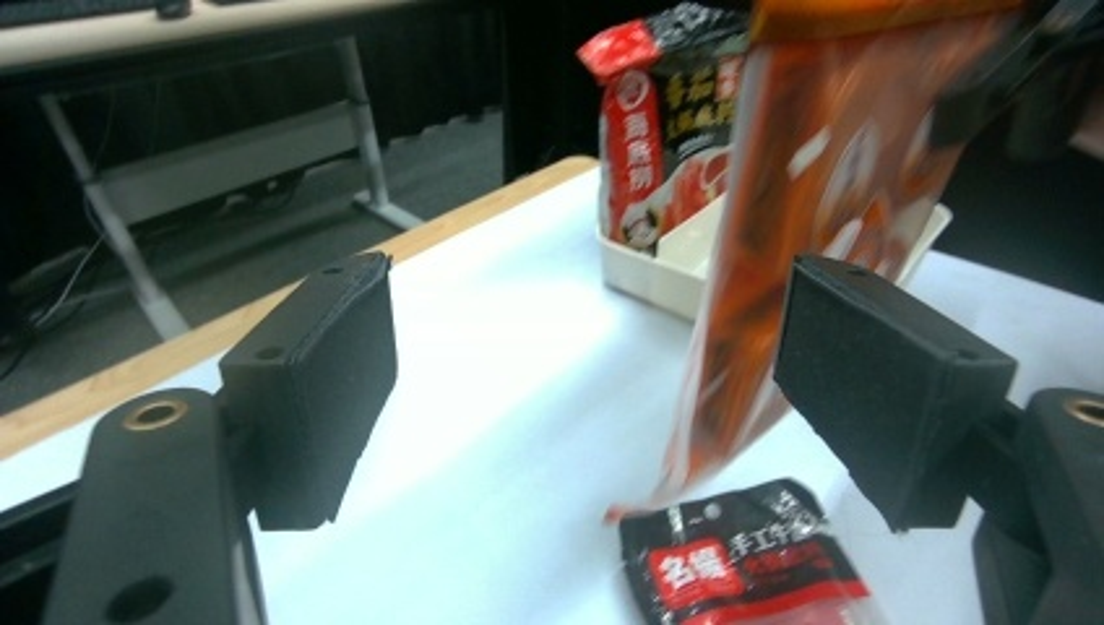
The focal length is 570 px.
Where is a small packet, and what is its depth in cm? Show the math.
Position in the image: (732, 555)
Edges: (623, 552), (842, 552)
Span in the image = 842 − 623 = 219 px
Physical span ≈ 11.6 cm
Distance from the camera = focal length × physical span / span in the image = 570 × 11.6 / 219 = 30.2 cm
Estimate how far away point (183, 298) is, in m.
1.61
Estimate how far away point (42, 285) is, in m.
1.64
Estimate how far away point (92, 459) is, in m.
0.06
